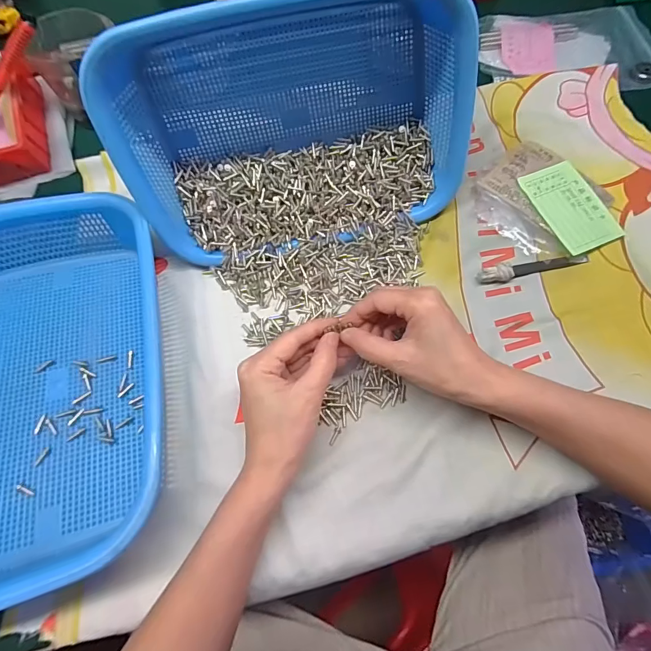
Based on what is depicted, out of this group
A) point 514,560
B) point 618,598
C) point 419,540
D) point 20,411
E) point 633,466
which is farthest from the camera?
point 618,598

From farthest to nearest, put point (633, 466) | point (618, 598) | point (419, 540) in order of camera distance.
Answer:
point (618, 598) > point (419, 540) > point (633, 466)

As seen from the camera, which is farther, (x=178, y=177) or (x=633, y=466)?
(x=178, y=177)

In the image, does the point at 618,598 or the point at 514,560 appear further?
the point at 618,598

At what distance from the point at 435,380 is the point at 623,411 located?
0.131 metres

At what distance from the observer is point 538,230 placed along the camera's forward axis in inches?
13.94

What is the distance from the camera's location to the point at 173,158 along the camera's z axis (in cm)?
35.9

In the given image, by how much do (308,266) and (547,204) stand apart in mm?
241

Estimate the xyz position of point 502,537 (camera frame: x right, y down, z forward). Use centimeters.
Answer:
(21.6, 25.1, 50.0)

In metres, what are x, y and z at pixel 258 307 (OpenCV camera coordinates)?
(-0.062, -0.020, 0.372)

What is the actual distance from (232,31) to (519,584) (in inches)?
24.35

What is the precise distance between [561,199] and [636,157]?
0.121m

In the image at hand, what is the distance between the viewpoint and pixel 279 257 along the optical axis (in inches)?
14.88

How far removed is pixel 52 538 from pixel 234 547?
0.149 m

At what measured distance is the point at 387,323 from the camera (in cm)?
32.7

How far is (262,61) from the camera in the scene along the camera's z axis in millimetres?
313

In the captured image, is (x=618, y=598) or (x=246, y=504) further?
(x=618, y=598)

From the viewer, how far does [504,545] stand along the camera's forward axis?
19.40 inches

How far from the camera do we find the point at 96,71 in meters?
0.246

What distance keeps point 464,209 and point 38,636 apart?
0.475m

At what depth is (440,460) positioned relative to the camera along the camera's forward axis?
0.311 meters

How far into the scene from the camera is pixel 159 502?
32.6 centimetres

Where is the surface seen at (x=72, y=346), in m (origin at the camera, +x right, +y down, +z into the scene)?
(-0.226, 0.014, 0.370)
